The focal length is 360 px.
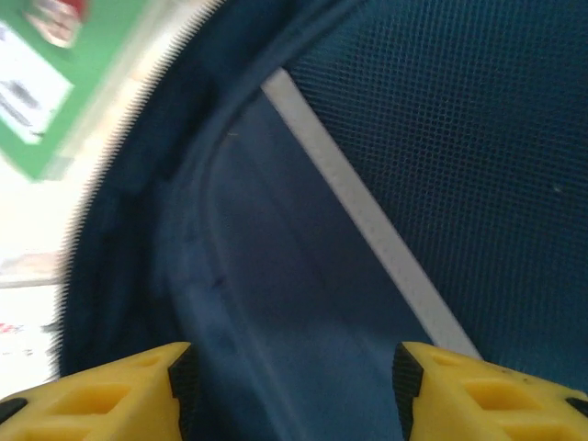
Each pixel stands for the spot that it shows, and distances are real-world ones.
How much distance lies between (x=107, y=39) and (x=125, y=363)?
0.176 meters

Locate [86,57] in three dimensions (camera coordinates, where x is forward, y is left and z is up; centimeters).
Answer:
(18.9, 10.9, 8.8)

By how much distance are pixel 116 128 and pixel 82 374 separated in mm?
164

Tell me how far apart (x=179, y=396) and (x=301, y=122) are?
9.1 centimetres

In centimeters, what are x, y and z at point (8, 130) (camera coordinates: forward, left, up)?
(20.4, 16.3, 5.4)

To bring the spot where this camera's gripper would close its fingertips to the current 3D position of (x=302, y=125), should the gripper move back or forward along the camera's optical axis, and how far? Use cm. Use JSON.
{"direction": "forward", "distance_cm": 3.2}

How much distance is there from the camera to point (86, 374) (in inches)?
2.91

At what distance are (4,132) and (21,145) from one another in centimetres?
1.4

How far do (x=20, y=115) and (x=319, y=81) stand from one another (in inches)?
7.14

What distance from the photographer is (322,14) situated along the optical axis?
0.405 feet

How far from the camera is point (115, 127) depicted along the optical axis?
20.2 cm

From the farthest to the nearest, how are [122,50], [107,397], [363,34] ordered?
1. [122,50]
2. [363,34]
3. [107,397]

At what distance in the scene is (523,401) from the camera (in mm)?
65

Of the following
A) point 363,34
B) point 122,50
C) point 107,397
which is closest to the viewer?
point 107,397

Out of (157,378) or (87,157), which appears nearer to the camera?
(157,378)

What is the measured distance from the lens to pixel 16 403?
6.4cm

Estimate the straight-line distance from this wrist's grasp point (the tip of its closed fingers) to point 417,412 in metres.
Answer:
0.031

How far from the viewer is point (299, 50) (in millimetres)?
125

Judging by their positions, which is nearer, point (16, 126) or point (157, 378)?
point (157, 378)

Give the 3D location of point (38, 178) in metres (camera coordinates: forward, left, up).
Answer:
(0.202, 0.144, 0.026)

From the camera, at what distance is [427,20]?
0.113 m

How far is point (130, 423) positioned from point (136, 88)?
0.185 m

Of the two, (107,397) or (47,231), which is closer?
(107,397)

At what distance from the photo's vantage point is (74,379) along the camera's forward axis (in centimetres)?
7.1

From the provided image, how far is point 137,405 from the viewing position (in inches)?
2.49

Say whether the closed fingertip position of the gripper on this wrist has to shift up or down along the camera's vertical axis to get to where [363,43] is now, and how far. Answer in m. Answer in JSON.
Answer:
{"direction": "up", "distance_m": 0.095}

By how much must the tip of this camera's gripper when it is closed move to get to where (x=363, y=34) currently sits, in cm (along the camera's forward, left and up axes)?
(2.5, -2.2, 9.8)
